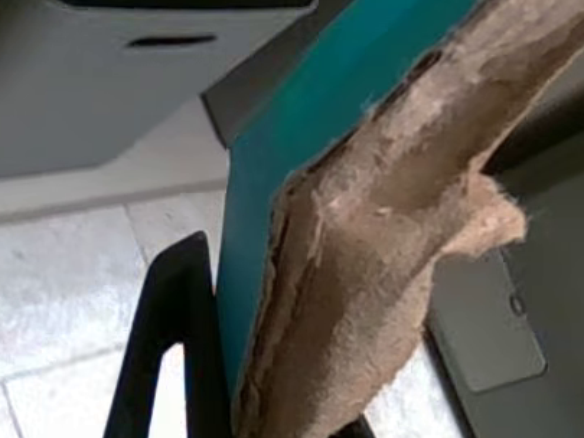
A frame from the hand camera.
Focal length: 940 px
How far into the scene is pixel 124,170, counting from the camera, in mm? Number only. 961
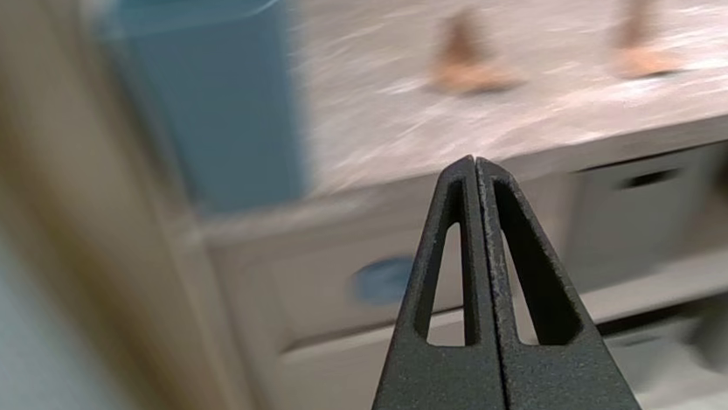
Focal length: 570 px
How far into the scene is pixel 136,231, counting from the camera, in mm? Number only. 452
